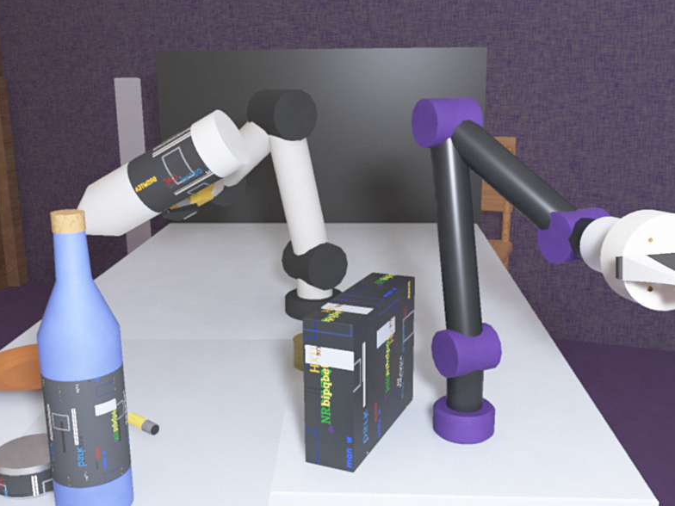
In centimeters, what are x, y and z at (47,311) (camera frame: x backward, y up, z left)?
(-69.4, -5.5, 26.9)

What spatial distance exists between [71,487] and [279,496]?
0.678ft

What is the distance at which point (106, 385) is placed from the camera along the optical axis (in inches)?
27.75

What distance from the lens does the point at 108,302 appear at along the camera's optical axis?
1425mm

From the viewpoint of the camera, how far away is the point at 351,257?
1748 mm

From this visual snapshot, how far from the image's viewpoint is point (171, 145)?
106.5 centimetres

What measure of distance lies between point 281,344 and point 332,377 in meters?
0.409

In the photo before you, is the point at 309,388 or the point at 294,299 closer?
the point at 309,388

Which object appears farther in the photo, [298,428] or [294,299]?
[294,299]

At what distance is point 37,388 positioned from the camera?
1000mm

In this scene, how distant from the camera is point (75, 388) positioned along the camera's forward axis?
2.266ft

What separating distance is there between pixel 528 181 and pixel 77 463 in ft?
1.780

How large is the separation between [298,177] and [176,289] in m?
0.417

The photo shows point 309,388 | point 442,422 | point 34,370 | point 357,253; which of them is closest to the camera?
point 309,388

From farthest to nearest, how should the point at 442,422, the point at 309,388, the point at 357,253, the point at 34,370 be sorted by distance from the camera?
the point at 357,253 → the point at 34,370 → the point at 442,422 → the point at 309,388

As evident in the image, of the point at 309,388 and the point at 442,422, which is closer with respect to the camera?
the point at 309,388

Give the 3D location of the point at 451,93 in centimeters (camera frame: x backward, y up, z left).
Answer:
(-203.9, 43.4, -31.0)

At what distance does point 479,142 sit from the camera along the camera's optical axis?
2.732 feet

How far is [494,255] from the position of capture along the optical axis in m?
1.761

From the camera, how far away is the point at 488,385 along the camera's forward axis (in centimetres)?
103.9

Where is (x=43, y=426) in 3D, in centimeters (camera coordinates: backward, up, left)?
(-92.7, -21.5, 36.5)

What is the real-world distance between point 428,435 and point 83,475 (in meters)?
0.398

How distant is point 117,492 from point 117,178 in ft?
1.659
